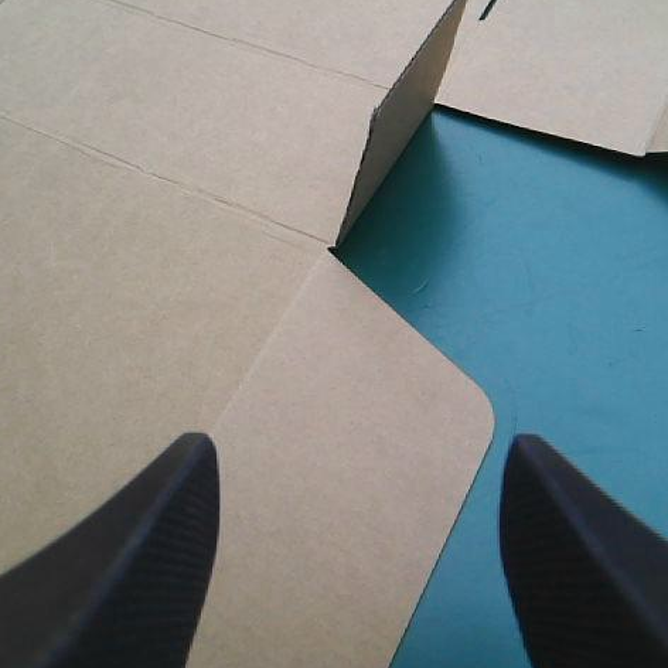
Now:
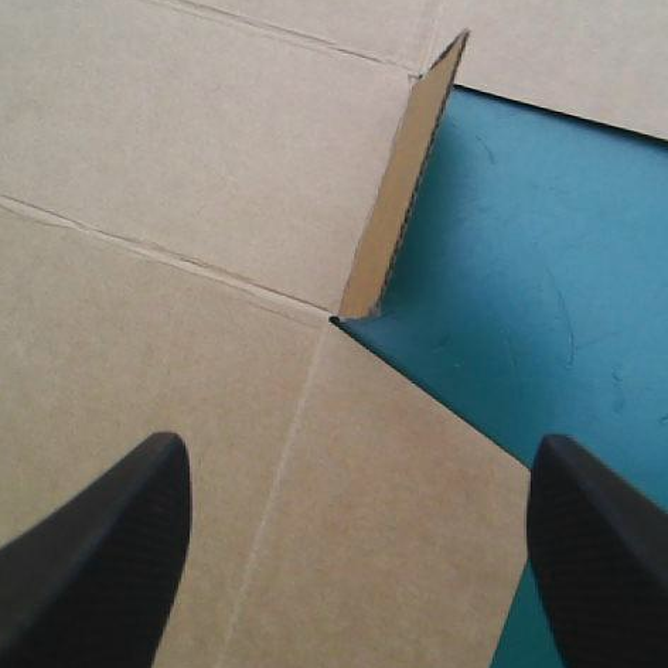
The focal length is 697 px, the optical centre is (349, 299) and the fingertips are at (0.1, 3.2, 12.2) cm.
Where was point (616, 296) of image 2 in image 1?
[575, 263]
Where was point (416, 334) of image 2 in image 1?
[399, 280]
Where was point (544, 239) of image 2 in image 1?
[517, 219]
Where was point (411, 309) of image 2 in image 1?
[398, 261]
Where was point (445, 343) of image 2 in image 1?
[422, 287]
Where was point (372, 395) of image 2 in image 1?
[352, 311]
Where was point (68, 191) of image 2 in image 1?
[139, 147]
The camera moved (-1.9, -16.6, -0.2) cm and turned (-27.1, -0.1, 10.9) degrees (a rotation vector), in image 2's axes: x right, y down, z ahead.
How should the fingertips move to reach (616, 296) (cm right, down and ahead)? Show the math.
Same point in image 1: (575, 263)
Lens distortion: small
Corrected for the turn = (575, 263) rotated by (27.1, 0.1, -10.9) degrees = (567, -156)
Parallax in y = -156 − 296 = -452 px
Pixels from centre = -156 − 299 = -455 px
Depth = (focal length × move down − pixels from centre × move ahead) ÷ parallax = (697 × (-16.6) − (-455) × (-0.2)) ÷ (-452) = (-11570.2 − 91) ÷ (-452) = -11661.2 ÷ (-452) = 25.8 cm
Right of the camera = (x − centre x) × depth ÷ focal length = (616 − 349) × 25.8 ÷ 697 = 9.9 cm
Down from the camera = (y − centre y) × depth ÷ focal length = (296 − 299) × 25.8 ÷ 697 = -0.1 cm
Offset = (right, down, depth) − fingertips = (9.9, -0.1, 25.8) − (0.1, 3.2, 12.2) = (9.8, -3.3, 13.6) cm
Between the fingers? no
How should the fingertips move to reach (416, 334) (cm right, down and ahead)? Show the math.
Same point in image 1: (399, 280)
Lens distortion: small
Corrected for the turn = (399, 280) rotated by (27.1, 0.1, -10.9) degrees = (367, -91)
Parallax in y = -91 − 334 = -425 px
Pixels from centre = -91 − 299 = -390 px
Depth = (focal length × move down − pixels from centre × move ahead) ÷ parallax = (697 × (-16.6) − (-390) × (-0.2)) ÷ (-425) = (-11570.2 − 78) ÷ (-425) = -11648.2 ÷ (-425) = 27.4 cm
Right of the camera = (x − centre x) × depth ÷ focal length = (416 − 349) × 27.4 ÷ 697 = 2.6 cm
Down from the camera = (y − centre y) × depth ÷ focal length = (334 − 299) × 27.4 ÷ 697 = 1.4 cm
Offset = (right, down, depth) − fingertips = (2.6, 1.4, 27.4) − (0.1, 3.2, 12.2) = (2.5, -1.8, 15.2) cm
Between the fingers? no
